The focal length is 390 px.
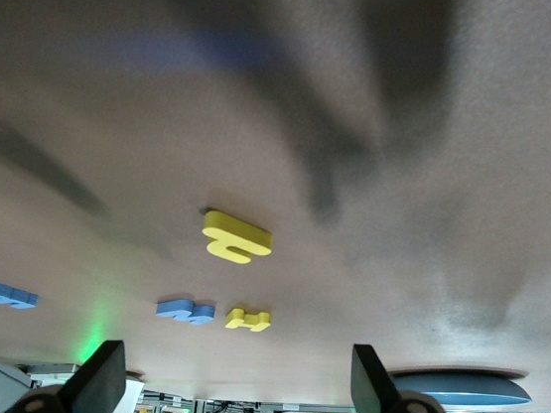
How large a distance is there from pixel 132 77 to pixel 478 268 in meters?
0.183

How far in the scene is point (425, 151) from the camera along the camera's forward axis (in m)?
0.118

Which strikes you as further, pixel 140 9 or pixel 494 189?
pixel 494 189

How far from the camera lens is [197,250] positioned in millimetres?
191

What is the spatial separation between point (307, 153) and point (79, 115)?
0.223 ft

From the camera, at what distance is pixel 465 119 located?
0.348 ft

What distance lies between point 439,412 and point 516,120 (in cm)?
8.2

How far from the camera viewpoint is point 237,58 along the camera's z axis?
0.091 m

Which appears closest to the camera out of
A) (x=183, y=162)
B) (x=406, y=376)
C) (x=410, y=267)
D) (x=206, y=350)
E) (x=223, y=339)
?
(x=183, y=162)

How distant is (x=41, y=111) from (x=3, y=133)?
0.021 m

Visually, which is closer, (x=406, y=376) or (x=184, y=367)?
(x=406, y=376)

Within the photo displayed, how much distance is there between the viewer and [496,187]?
13.3cm

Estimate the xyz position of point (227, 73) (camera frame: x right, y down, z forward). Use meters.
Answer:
(-0.012, -0.033, 0.095)

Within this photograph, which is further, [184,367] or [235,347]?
[184,367]

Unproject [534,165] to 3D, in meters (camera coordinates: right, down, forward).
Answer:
(0.081, -0.013, 0.122)

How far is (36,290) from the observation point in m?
0.264

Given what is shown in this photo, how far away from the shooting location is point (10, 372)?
0.720m

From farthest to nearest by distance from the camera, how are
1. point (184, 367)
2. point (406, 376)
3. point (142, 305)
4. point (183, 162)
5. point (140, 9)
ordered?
1. point (184, 367)
2. point (406, 376)
3. point (142, 305)
4. point (183, 162)
5. point (140, 9)

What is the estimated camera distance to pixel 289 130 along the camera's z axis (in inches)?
4.44

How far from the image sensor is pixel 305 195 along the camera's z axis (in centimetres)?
14.3

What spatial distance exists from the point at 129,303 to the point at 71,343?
23.2 centimetres

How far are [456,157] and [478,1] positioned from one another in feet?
0.171

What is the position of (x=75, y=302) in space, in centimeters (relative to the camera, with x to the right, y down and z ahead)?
(-15.3, 7.3, 28.6)
